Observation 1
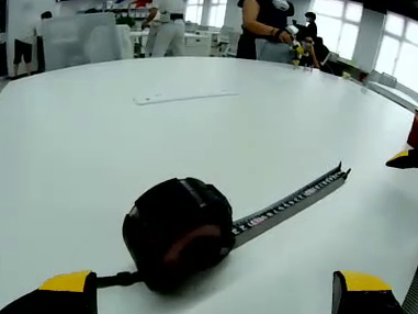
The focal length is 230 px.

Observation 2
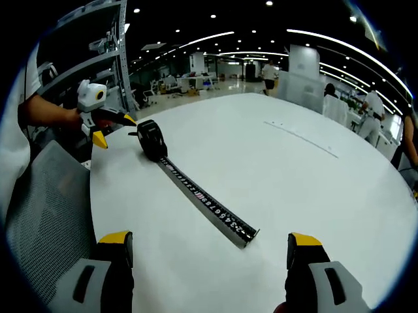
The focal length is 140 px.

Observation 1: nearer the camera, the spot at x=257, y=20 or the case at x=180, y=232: the case at x=180, y=232
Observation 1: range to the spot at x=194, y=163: 1 ft
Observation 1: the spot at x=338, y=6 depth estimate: 15 ft
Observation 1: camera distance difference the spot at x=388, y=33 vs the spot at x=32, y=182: 11 ft
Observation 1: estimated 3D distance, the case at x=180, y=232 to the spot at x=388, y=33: 21 ft
